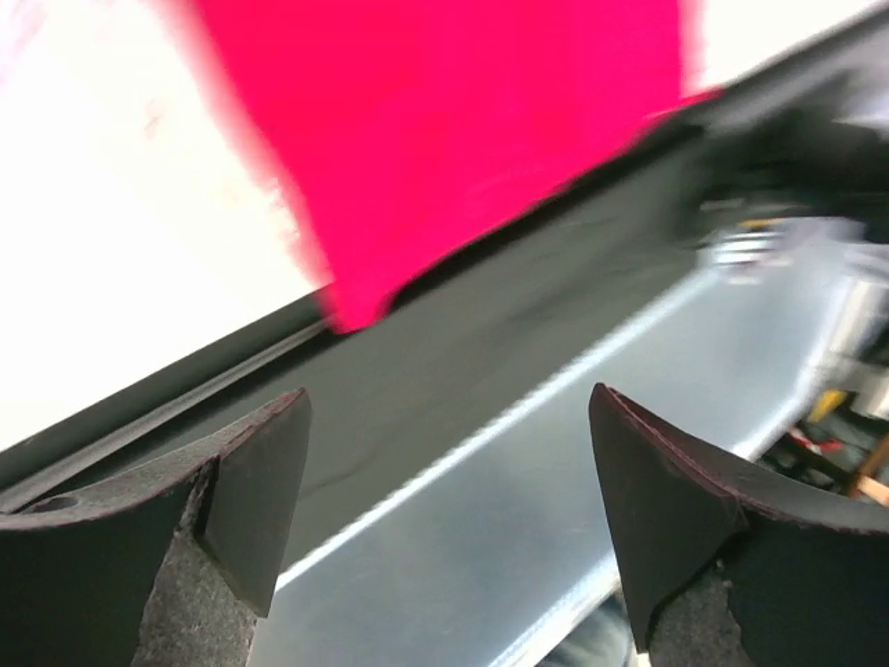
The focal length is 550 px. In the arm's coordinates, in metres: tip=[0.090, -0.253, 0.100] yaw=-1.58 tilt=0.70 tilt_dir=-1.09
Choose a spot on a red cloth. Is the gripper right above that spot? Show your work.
Red cloth: pixel (421, 121)
Where the gripper would land: (300, 276)
Error right in the image ≈ 0.057 m
Error up in the image ≈ 0.053 m
Image right, in the arm's axes = (cos(yaw), sin(yaw)) = (cos(-1.58), sin(-1.58)) = (-0.009, -1.000)
Image up, in the arm's axes = (-sin(yaw), cos(yaw)) = (1.000, -0.009)
Move = error right · image right + error up · image up = 0.057 · (-0.009, -1.000) + 0.053 · (1.000, -0.009) = (0.052, -0.057) m
New position = tip + move = (0.090, -0.253) + (0.052, -0.057) = (0.142, -0.310) m
Length of the move = √(0.052² + (-0.057)²) = 0.077 m
Lined up (within 0.02 m)? 0.077 ≥ 0.02, so no
